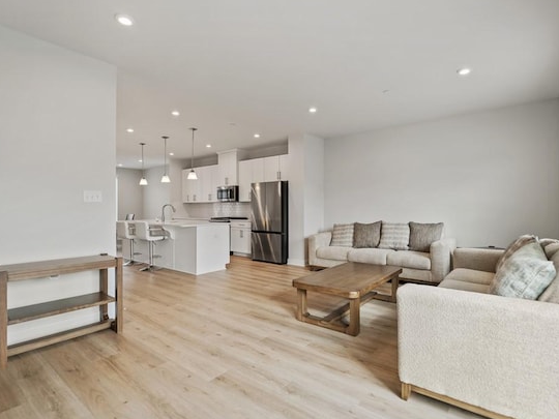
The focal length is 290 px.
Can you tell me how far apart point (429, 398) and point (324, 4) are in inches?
108

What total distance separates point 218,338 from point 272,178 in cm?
429

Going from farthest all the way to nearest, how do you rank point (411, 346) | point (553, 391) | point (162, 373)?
1. point (162, 373)
2. point (411, 346)
3. point (553, 391)

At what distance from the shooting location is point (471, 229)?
4510mm

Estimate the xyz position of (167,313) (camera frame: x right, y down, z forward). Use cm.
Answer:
(-122, 115, 325)

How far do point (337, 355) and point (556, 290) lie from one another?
148 centimetres

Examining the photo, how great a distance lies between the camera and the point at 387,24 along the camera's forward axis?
2.33 meters

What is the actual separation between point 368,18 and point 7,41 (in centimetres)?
294

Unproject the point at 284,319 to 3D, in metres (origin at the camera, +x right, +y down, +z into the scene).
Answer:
(0.06, 1.14, 3.04)

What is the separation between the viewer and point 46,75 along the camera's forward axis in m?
2.68

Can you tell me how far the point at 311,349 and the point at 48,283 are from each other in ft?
7.89

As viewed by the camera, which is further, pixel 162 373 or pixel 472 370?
pixel 162 373

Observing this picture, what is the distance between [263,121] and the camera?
198 inches

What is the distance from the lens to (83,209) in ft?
9.42

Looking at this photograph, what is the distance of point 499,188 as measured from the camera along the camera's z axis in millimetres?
4285

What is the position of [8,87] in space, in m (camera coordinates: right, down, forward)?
(-2.22, -1.00, 2.50)

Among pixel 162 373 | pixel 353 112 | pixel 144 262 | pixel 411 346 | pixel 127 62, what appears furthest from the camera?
pixel 144 262

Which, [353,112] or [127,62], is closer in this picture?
[127,62]

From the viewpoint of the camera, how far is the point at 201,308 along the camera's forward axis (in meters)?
3.39

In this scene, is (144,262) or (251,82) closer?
(251,82)

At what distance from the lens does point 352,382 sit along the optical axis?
6.32 ft

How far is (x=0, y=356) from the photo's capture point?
218 cm

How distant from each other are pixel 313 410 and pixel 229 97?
3.61m
